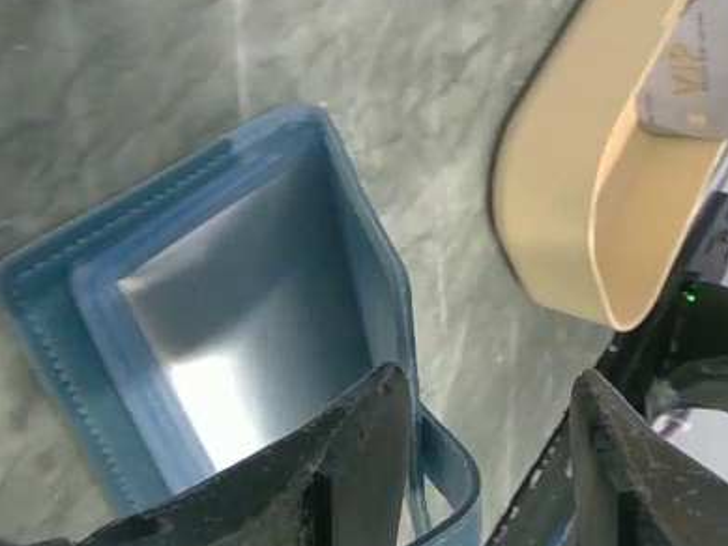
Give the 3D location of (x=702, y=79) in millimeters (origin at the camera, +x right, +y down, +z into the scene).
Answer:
(145, -84, 328)

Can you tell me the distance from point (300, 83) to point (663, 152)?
0.715 feet

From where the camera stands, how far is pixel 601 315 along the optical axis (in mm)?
288

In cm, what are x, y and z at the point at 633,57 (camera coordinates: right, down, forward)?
(9.2, -7.4, 26.4)

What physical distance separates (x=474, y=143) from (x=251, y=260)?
0.106 metres

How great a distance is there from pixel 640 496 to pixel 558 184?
0.613ft

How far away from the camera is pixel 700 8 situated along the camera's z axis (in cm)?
30.3

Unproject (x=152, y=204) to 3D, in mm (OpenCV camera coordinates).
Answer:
(-42, -14, 176)

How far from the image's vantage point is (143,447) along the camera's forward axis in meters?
0.186

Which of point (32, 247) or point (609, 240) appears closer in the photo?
point (32, 247)

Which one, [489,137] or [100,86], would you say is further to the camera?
[489,137]

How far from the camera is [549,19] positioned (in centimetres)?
28.9

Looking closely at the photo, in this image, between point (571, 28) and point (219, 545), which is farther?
point (571, 28)

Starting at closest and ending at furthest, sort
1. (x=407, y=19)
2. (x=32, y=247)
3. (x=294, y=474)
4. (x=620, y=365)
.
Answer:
(x=294, y=474)
(x=32, y=247)
(x=407, y=19)
(x=620, y=365)

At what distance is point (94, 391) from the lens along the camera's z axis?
0.175m

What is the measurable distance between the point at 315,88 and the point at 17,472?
0.354ft

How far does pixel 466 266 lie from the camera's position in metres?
0.284

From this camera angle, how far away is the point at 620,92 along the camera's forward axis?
0.841 feet

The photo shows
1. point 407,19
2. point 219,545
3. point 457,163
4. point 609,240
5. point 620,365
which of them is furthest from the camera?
point 620,365

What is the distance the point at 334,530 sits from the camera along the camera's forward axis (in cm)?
9.6

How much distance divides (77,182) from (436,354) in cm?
14.8

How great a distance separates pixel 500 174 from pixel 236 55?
114 millimetres

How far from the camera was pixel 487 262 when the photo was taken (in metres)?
0.295
